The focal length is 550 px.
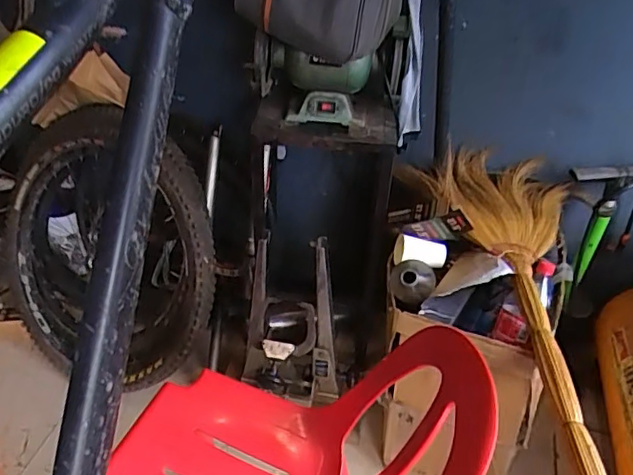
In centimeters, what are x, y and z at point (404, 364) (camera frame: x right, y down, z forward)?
(11.8, 17.1, 75.0)

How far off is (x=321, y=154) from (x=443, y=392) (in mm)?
716

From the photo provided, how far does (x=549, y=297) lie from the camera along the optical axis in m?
1.07

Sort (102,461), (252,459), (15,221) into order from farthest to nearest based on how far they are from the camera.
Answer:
(15,221), (252,459), (102,461)

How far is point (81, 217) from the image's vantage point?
149.2cm

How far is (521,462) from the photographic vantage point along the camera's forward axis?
1.30m

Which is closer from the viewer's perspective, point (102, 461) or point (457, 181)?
point (102, 461)

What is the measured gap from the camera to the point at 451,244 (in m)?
1.16

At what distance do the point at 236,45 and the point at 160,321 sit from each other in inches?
27.80

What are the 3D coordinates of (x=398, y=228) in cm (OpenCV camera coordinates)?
(16.7, -2.0, 115.0)

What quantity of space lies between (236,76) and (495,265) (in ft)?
2.06

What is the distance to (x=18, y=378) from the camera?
145.0 cm

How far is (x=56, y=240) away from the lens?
157.4 centimetres

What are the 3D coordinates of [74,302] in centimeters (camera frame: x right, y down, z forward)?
(-71.2, 19.0, 158.3)

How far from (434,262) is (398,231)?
0.315ft

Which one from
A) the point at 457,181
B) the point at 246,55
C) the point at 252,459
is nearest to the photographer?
the point at 252,459

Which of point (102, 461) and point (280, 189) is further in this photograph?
point (280, 189)

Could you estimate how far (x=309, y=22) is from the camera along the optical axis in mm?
916

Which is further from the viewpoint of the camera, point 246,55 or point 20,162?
point 20,162

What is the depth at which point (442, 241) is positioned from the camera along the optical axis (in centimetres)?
112.6

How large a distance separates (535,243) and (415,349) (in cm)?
52.7

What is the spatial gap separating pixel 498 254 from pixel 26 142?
3.896 ft

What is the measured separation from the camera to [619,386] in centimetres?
123.4
